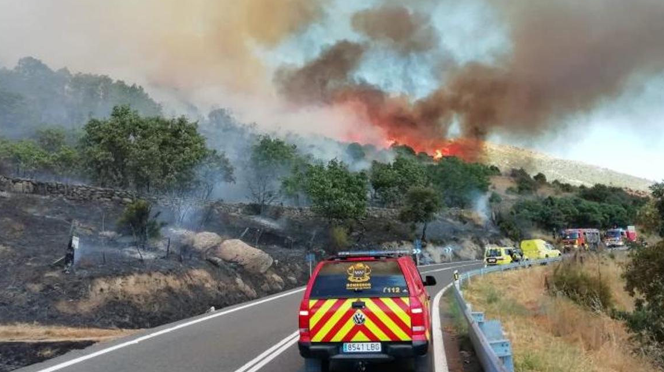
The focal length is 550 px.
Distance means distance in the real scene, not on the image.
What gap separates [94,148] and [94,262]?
23.1 m

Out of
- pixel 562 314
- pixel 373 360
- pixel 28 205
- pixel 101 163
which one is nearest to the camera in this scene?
pixel 373 360

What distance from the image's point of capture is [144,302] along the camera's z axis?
16554 millimetres

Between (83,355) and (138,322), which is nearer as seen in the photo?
(83,355)

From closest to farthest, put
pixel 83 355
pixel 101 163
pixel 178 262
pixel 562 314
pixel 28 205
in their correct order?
1. pixel 83 355
2. pixel 562 314
3. pixel 178 262
4. pixel 28 205
5. pixel 101 163

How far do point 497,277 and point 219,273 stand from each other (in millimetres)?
15048

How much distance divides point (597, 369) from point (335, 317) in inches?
183

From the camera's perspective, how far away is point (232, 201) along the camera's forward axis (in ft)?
192

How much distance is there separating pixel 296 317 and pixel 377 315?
318 inches

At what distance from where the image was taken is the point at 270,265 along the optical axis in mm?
26886

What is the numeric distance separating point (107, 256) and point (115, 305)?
15.7 ft

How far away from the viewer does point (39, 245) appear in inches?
784

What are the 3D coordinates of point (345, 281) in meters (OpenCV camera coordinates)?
(0.19, 1.28, 7.39)

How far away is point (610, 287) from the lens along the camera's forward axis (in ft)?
69.0

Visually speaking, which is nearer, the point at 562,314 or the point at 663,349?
the point at 663,349

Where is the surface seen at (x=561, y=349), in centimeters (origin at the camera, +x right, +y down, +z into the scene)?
(397, 283, 955)

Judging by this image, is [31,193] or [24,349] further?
[31,193]

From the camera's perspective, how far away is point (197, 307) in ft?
60.3

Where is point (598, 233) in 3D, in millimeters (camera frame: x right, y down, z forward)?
(34565, 6115, 71554)

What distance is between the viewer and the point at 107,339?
11875 mm

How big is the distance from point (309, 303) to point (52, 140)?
6227cm

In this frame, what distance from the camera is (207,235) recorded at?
26.0 m

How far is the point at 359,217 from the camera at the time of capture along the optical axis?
48410mm
